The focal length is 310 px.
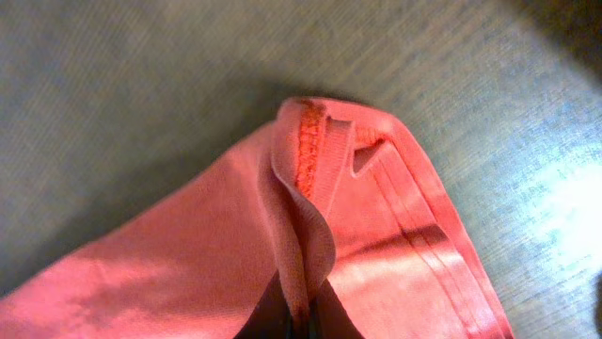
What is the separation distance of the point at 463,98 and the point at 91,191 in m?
0.189

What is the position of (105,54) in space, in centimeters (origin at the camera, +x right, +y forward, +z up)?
(-9.2, 14.5, 5.5)

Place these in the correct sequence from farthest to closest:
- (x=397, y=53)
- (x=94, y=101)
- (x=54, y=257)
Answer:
(x=54, y=257)
(x=94, y=101)
(x=397, y=53)

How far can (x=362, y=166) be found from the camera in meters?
0.128

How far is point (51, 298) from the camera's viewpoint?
0.187m

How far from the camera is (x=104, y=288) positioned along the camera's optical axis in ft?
0.573

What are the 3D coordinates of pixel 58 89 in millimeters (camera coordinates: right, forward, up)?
(-122, 154, 40)

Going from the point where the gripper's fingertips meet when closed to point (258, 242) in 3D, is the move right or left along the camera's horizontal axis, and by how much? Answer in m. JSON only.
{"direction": "left", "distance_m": 0.019}

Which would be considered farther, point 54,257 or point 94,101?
point 54,257

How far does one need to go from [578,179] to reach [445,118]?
5.8 centimetres

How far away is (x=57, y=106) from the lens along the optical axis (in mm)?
156

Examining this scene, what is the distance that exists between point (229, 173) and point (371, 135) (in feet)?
0.217

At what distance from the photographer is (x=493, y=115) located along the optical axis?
12.1cm

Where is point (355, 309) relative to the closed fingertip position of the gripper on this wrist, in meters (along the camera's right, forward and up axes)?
(0.027, 0.051, -0.033)

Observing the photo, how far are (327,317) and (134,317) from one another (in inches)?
6.34

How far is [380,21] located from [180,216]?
0.128m

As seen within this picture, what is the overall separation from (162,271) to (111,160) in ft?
0.212

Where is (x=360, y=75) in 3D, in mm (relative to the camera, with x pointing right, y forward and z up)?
(26, 127, 38)

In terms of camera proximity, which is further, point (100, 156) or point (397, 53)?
point (100, 156)

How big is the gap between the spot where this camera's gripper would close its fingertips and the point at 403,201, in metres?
0.061

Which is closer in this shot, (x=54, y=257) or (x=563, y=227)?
(x=563, y=227)

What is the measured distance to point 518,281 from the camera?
13.5 centimetres

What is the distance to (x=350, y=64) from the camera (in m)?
0.126

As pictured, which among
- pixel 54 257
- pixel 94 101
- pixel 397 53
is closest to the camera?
pixel 397 53

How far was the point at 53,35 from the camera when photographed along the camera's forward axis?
0.147m

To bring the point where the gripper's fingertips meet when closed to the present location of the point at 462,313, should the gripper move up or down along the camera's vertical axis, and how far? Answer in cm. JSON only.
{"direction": "down", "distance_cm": 3.2}

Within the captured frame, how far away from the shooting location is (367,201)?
0.132 meters
